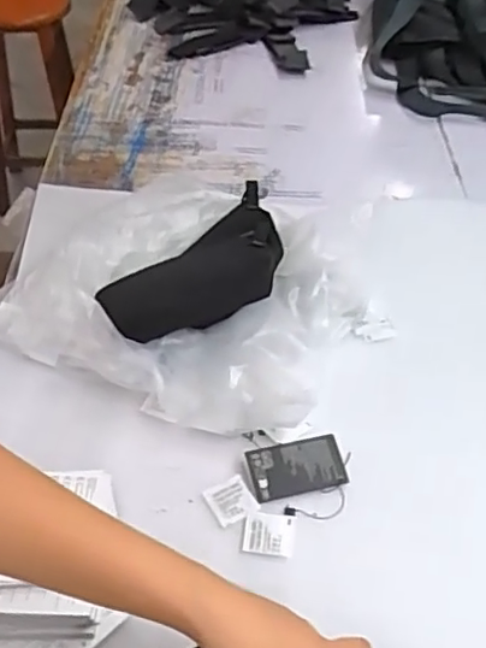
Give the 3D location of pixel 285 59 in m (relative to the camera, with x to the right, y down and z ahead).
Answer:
(0.075, -0.476, 1.279)

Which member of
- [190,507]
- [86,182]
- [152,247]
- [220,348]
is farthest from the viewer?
[86,182]

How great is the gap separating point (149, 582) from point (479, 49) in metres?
1.136

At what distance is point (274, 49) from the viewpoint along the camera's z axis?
1.304m

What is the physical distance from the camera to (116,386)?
0.698 meters

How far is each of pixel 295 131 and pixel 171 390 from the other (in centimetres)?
60.3

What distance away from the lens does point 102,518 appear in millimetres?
397

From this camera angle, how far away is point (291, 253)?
814mm

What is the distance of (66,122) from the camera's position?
1.075 metres

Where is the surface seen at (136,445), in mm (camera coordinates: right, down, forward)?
(-104, 118, 673)

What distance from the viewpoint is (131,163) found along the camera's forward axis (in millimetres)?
1016

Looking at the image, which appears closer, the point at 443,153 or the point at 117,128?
the point at 117,128

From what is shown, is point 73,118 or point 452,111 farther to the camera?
point 452,111

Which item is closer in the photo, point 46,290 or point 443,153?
point 46,290

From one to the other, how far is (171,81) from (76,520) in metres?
0.975

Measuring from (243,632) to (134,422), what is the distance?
319mm

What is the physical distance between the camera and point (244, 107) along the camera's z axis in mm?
1200

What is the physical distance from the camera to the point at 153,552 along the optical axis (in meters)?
0.401

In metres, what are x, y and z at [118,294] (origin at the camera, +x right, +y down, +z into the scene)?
(-0.131, -0.031, 0.724)

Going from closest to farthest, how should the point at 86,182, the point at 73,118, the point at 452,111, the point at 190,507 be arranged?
the point at 190,507
the point at 86,182
the point at 73,118
the point at 452,111

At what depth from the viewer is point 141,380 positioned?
2.271 ft

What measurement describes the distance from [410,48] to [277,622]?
1146 mm

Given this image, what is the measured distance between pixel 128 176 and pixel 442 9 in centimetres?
75.1
